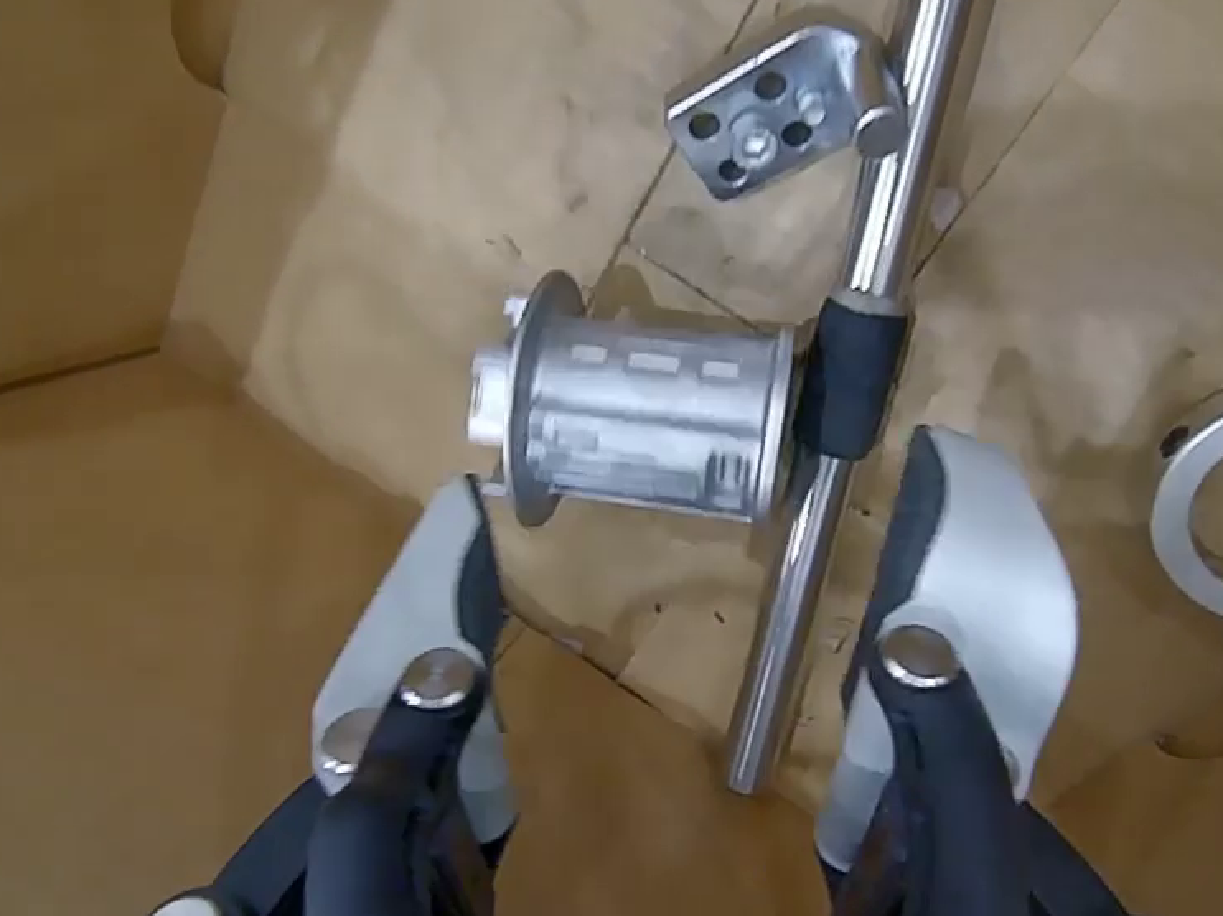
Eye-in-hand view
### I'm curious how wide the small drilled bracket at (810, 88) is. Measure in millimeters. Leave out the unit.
26

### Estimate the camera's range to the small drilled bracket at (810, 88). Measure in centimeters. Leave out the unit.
15.2

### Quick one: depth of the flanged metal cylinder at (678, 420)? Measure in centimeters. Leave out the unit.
15.8

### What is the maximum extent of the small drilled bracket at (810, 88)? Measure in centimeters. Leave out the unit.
4.5

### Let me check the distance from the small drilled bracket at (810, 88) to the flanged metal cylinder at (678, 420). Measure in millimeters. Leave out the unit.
70

